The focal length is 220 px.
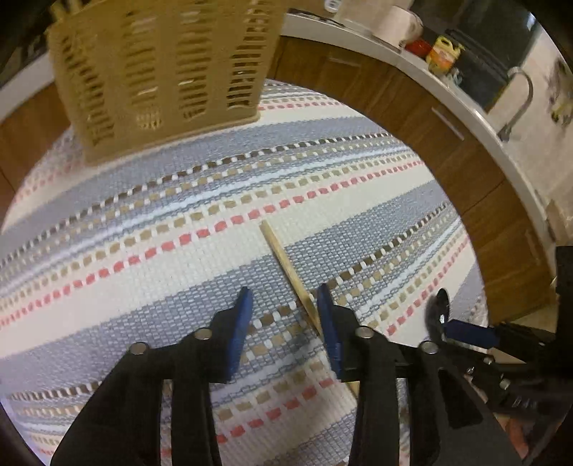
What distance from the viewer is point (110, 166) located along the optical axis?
0.130 meters

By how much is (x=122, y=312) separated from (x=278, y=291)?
0.095 meters

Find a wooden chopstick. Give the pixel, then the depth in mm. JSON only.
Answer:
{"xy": [287, 265], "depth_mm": 136}

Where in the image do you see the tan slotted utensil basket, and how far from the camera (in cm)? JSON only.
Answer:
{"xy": [161, 72], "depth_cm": 9.9}

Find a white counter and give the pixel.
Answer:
(466,108)

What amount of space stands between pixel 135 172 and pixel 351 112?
26.0cm

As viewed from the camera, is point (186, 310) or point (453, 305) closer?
point (186, 310)

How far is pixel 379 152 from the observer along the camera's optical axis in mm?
225

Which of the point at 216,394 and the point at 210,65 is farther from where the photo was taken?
the point at 210,65

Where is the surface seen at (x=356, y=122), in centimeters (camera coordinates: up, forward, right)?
(14.6, 24.1, 8.8)

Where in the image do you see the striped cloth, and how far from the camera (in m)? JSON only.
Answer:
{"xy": [143, 251], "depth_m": 0.114}

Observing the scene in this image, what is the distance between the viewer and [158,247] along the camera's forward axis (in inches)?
4.67

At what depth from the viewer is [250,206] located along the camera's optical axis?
148 millimetres

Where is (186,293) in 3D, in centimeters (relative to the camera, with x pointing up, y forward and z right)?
(-3.1, 11.2, -5.6)

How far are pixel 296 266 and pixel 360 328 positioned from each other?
0.217 ft

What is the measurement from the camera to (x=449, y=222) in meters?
0.217

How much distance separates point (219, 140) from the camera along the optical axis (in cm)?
16.7

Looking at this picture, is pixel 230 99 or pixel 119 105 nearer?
pixel 119 105

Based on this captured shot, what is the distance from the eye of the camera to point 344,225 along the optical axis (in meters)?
0.163

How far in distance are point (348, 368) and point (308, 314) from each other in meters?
0.065

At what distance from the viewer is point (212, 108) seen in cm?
15.3

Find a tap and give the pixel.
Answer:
(530, 95)
